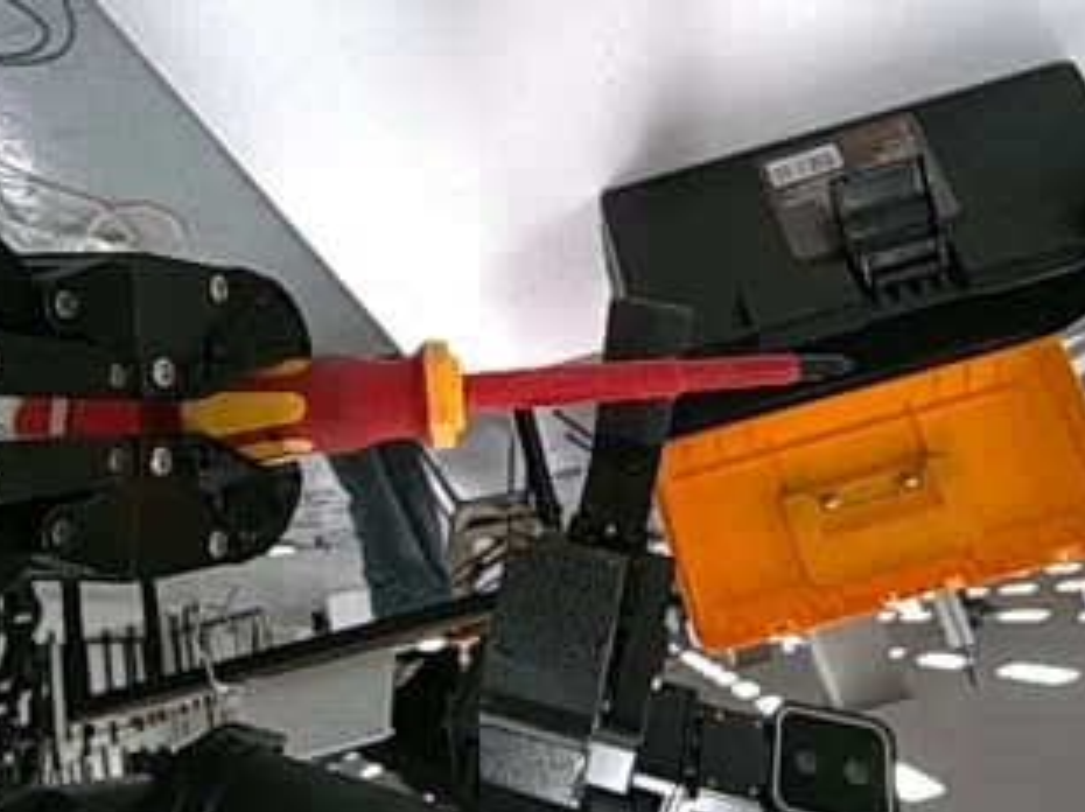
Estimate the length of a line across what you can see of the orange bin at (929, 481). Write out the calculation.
Actual size: about 17.0 cm
Edges: (867, 391), (922, 590)
Size in the image = sqrt((922 - 867)^2 + (590 - 391)^2) = 206 px
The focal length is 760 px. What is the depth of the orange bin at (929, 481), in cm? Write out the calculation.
Depth = focal length * actual size / size in the image = 760 * 17.0 / 206 = 62.7 cm
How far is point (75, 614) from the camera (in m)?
1.759
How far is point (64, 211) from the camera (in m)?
1.489
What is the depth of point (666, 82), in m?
0.428
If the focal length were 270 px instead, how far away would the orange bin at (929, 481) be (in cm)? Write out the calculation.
Depth = focal length * actual size / size in the image = 270 * 17.0 / 206 = 22.3 cm
